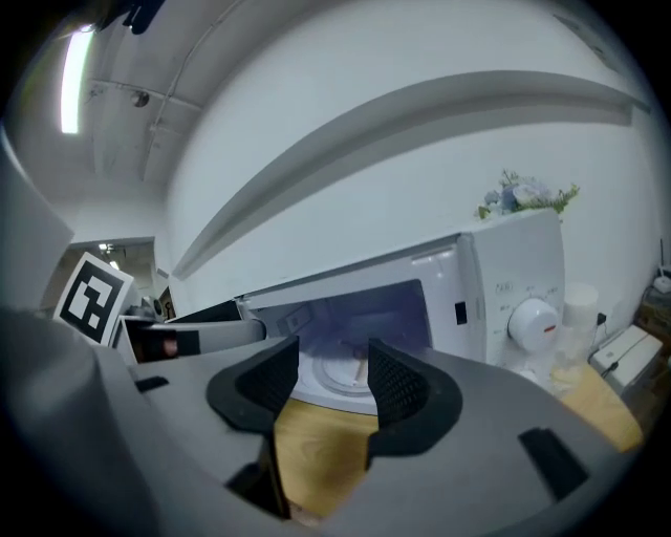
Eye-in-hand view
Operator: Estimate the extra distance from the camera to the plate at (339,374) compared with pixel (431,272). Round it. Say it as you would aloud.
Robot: fourteen centimetres
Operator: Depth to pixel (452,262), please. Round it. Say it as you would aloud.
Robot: twelve centimetres
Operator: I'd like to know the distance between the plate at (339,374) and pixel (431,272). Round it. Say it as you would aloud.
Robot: twenty-seven centimetres
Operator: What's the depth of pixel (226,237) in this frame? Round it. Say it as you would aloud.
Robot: one hundred five centimetres
